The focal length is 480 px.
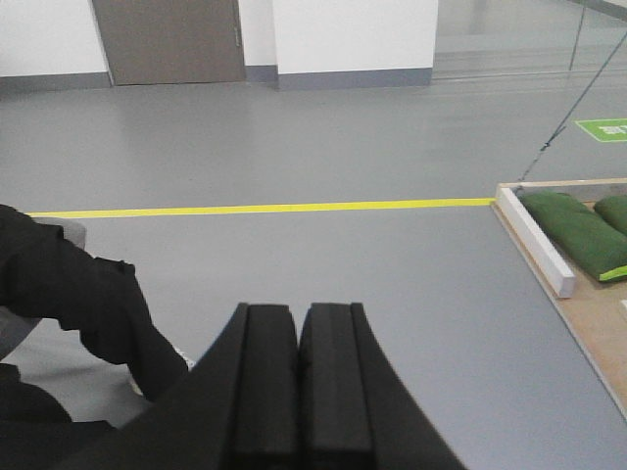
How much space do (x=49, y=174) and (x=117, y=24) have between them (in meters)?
1.372

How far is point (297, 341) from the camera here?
0.127 metres

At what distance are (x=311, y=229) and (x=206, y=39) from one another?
197.9 cm

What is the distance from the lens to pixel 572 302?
1.346 m

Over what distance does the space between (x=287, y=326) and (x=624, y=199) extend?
6.091 feet

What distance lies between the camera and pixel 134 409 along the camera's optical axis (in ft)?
3.724

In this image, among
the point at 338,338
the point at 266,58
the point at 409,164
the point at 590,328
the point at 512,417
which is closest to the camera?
the point at 338,338

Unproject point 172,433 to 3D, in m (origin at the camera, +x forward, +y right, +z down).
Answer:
(0.080, -0.021, 0.036)

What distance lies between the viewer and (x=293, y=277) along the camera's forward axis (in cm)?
152.9

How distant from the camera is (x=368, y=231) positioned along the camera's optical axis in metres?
1.720

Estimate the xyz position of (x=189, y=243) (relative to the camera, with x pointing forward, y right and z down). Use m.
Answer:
(1.727, -0.395, 0.106)

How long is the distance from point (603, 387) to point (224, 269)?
1.077 meters

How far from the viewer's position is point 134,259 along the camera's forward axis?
165.3cm

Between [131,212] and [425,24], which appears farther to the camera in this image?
[425,24]

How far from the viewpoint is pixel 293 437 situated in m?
0.086

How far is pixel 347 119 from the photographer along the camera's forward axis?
8.609ft

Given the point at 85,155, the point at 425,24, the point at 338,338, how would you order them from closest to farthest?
the point at 338,338 < the point at 85,155 < the point at 425,24

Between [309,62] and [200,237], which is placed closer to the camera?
[200,237]

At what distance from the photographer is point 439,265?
1.535 m

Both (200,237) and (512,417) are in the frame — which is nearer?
(512,417)

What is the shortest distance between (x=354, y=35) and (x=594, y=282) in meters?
2.030

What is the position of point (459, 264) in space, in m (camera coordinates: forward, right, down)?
(1.533, 0.502, 0.162)

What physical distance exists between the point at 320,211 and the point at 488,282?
664mm
